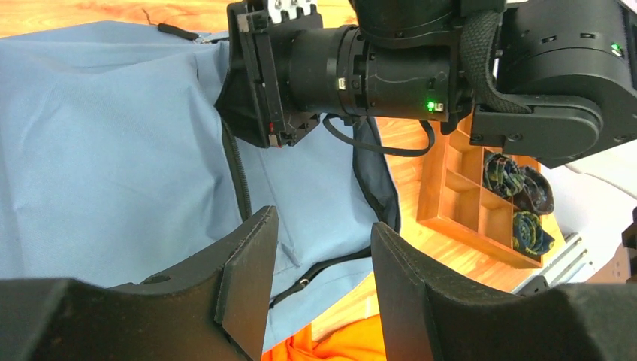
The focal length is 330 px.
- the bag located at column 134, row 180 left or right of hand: Left
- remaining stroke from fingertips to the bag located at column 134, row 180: 68mm
